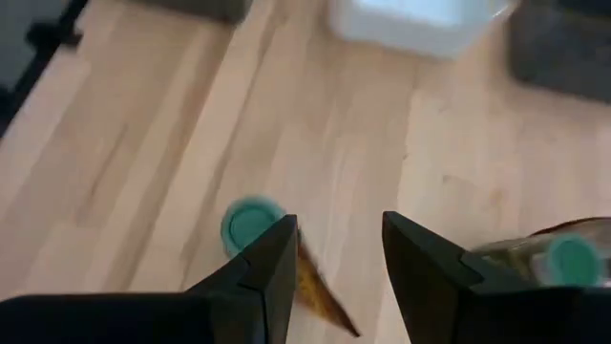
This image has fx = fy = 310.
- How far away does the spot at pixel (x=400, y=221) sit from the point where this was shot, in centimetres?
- 9.3 centimetres
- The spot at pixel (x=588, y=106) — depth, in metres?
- 0.393 metres
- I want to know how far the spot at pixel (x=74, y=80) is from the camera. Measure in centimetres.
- 33.9 centimetres
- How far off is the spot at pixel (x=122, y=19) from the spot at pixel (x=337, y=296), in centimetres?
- 40.1 centimetres
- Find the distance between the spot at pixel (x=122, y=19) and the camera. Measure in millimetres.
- 368 millimetres
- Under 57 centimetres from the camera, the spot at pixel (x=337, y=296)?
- yes
